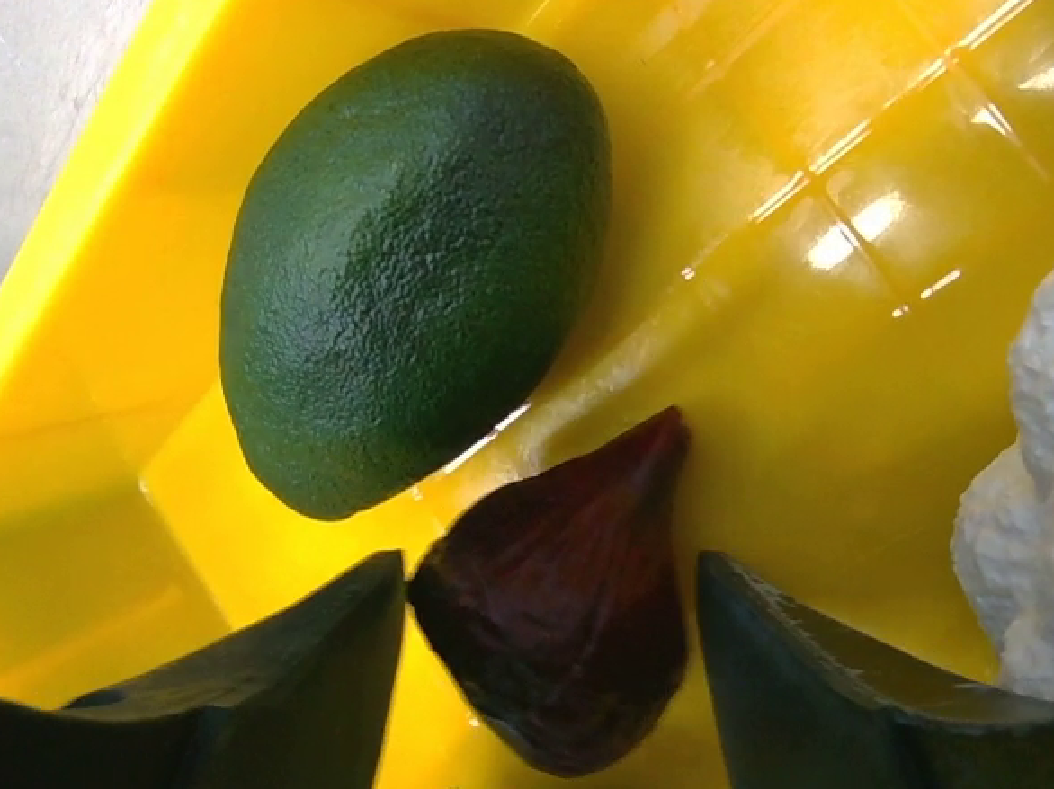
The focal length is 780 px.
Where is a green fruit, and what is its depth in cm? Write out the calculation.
Location: (414, 252)
Edges: (251, 184), (556, 352)
Size in pixels = √((556 - 251)² + (352 - 184)²) = 348 px
Real size ≈ 5.2 cm
Depth = focal length × real size / size in pixels = 780 × 5.2 / 348 = 11.7 cm
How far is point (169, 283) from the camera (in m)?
0.15
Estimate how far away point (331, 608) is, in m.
0.11
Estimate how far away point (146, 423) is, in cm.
19.9
